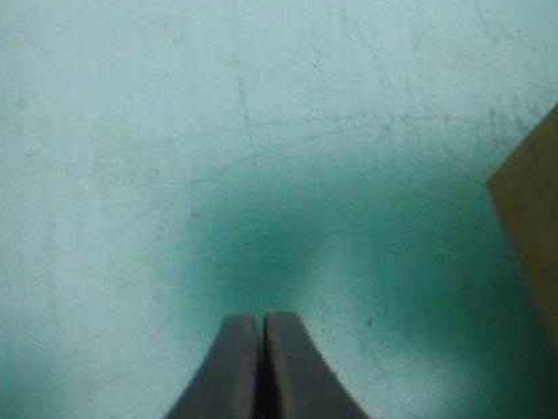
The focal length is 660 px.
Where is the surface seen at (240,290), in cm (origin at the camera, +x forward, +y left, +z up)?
(27.2, 1.6, -3.3)

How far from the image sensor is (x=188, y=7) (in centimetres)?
29.0

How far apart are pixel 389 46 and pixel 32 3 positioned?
0.565ft

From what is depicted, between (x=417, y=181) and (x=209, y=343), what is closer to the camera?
(x=209, y=343)

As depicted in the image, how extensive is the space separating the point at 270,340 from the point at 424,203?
0.233m

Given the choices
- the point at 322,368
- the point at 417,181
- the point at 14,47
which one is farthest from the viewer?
the point at 417,181

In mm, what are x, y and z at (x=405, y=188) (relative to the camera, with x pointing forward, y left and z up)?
(321, -61, 10)

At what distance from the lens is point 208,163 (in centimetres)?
27.8

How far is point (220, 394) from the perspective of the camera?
3.50 inches

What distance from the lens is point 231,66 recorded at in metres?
0.293

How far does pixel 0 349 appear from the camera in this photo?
8.96 inches

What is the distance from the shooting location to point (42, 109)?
251 mm

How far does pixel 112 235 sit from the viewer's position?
0.253 metres

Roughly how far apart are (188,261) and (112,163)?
49 mm

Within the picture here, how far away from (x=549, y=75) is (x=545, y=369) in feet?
0.540

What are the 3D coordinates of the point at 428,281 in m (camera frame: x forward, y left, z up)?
(0.315, -0.070, -0.034)

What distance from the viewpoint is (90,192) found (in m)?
0.253

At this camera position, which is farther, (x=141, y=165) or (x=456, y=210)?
(x=456, y=210)

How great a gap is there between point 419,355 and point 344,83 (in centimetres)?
13.1

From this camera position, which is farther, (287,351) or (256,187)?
(256,187)

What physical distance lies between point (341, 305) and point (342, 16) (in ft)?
0.467

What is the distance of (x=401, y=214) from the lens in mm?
317

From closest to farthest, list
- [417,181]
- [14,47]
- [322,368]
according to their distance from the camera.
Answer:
[322,368] < [14,47] < [417,181]
